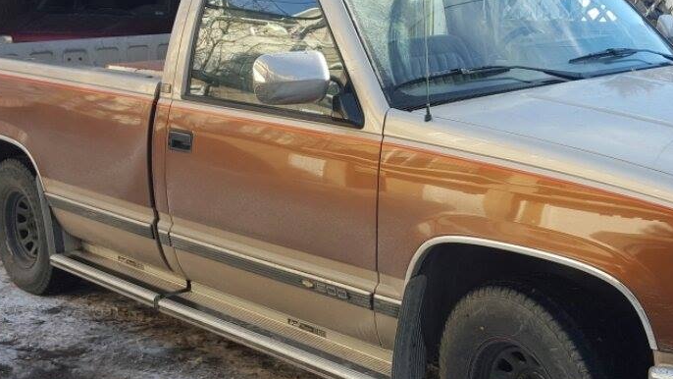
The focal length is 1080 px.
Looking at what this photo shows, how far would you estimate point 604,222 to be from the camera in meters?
3.08

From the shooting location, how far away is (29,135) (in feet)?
18.9

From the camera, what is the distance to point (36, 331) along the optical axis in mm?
5781

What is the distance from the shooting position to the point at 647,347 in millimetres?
3335

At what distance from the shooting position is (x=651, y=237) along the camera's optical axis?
2.98 m

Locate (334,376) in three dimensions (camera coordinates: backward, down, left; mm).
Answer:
(-4077, 705, 8)

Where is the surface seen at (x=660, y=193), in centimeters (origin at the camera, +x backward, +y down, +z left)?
(-297, 1, -91)

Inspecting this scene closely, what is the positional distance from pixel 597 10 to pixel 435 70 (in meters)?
1.05

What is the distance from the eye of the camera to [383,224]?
3.79m

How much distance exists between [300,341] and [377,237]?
0.76 meters

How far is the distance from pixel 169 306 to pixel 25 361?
34.6 inches

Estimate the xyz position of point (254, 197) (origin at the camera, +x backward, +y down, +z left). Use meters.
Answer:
(-4.34, 0.03, 0.33)

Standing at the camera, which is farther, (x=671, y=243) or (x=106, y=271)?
(x=106, y=271)

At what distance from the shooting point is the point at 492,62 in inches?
162

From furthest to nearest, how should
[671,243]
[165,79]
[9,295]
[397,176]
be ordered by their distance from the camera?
[9,295] → [165,79] → [397,176] → [671,243]

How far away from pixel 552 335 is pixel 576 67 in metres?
1.36

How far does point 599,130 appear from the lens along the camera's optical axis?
3.42m

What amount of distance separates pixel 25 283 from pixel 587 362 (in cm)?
407

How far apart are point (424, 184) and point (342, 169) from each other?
0.41 meters

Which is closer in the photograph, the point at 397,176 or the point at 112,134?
the point at 397,176

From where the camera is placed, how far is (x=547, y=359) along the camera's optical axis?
3.32 metres

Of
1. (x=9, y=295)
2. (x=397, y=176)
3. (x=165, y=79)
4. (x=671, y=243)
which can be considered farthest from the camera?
(x=9, y=295)

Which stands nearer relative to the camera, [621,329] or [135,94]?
[621,329]
